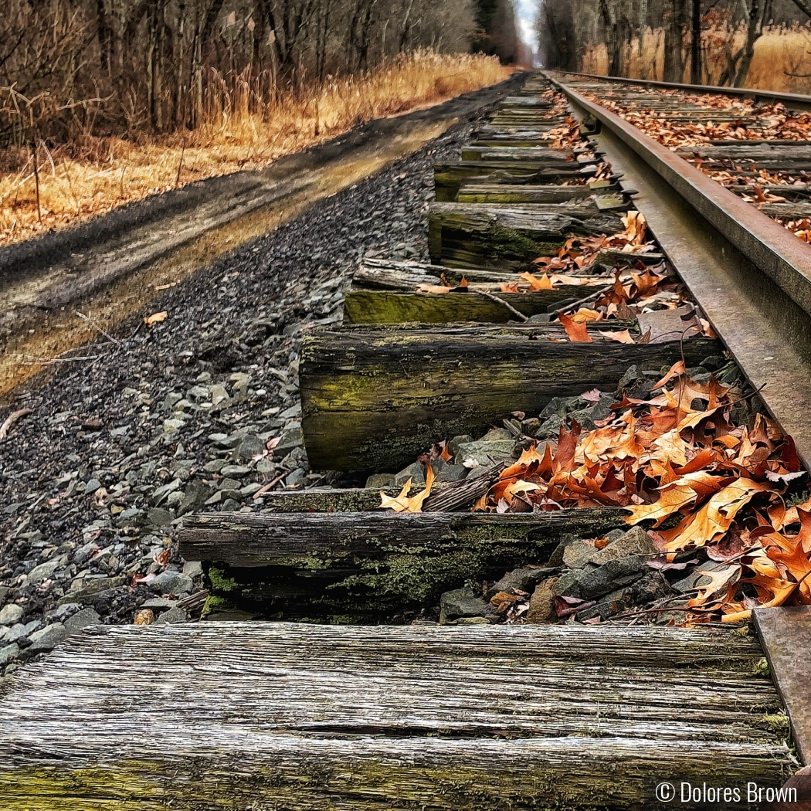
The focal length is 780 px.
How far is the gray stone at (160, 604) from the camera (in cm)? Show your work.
Opposite edges: (144, 602), (176, 605)
True size ≈ 8.6 cm
Apparent size = √((176 - 144)² + (605 - 602)²) = 32 px
Distance = focal length · true size / apparent size = 780 · 8.6 / 32 = 209.6 cm
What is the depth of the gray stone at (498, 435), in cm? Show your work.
Opposite edges: (479, 438), (513, 435)
True size ≈ 8.1 cm
Apparent size = √((513 - 479)² + (438 - 435)²) = 34 px
Distance = focal length · true size / apparent size = 780 · 8.1 / 34 = 185.8 cm
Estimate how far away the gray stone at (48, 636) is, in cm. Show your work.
Opposite edges: (25, 651), (65, 628)
True size ≈ 13.2 cm
Apparent size = √((65 - 25)² + (651 - 628)²) = 46 px
Distance = focal length · true size / apparent size = 780 · 13.2 / 46 = 223.8 cm
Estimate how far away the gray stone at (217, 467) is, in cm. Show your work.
Opposite edges: (203, 470), (228, 461)
True size ≈ 9.7 cm
Apparent size = √((228 - 203)² + (470 - 461)²) = 27 px
Distance = focal length · true size / apparent size = 780 · 9.7 / 27 = 280.2 cm
